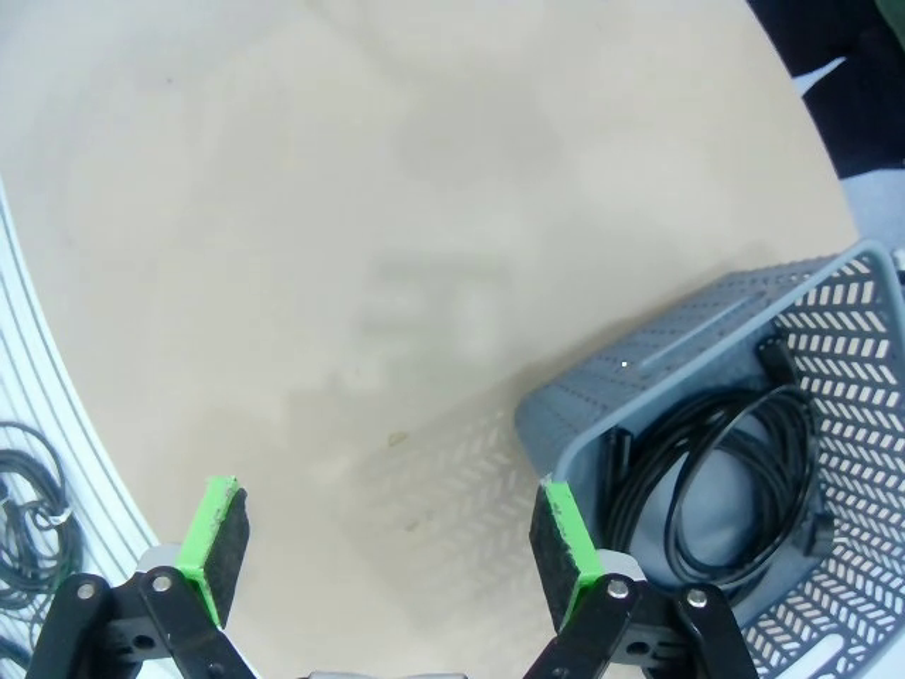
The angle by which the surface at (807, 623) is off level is 87 degrees.
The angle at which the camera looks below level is 84 degrees.
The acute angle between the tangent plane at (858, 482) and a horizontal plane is 88 degrees.
